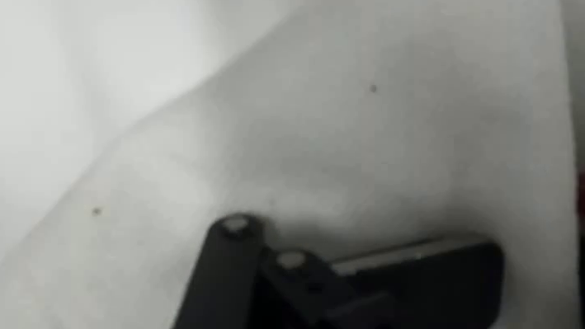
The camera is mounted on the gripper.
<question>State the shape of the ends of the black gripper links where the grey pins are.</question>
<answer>Rounded</answer>
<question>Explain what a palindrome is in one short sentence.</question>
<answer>A palindrome is a word or phrase that reads the same forwards and backwards.</answer>
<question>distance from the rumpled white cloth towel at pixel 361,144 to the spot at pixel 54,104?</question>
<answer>74 mm.</answer>
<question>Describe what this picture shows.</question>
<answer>A blurry close-up shows black gripper parts over a pale, cloth-like surface with a few small dark specks.</answer>
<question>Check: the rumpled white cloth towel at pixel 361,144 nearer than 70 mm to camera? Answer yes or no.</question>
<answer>No.</answer>
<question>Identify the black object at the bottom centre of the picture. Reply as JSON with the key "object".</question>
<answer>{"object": "robot gripper"}</answer>
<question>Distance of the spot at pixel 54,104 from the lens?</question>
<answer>152 mm.</answer>
